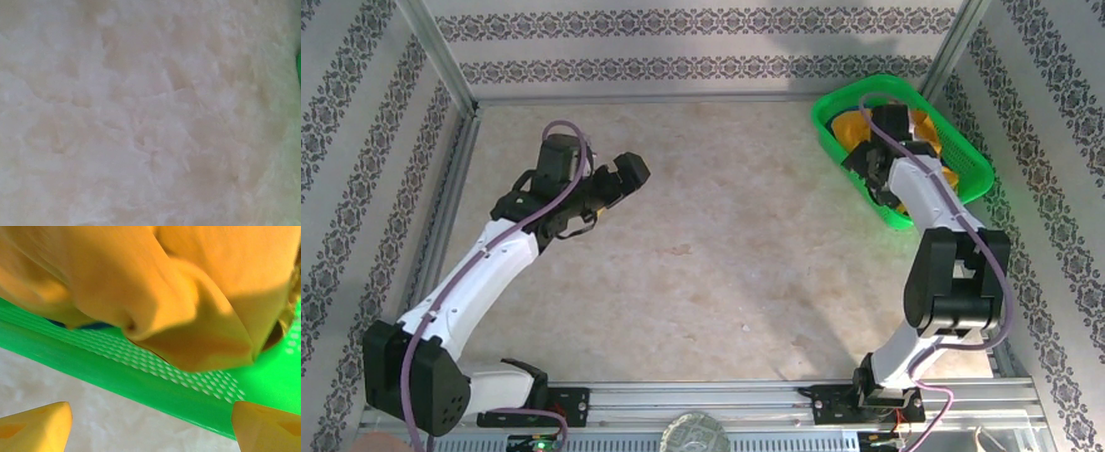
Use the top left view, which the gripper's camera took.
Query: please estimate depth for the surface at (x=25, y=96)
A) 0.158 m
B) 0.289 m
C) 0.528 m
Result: B)
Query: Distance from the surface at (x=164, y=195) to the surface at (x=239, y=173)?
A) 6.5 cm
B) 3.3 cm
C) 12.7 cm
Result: C)
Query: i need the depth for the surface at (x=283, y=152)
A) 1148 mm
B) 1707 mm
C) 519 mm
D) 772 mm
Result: C)
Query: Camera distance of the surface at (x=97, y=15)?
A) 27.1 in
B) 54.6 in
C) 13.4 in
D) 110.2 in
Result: C)
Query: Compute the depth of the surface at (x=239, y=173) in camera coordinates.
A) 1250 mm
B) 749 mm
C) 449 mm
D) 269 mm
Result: C)
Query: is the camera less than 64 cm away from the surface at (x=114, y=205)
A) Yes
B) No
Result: A)
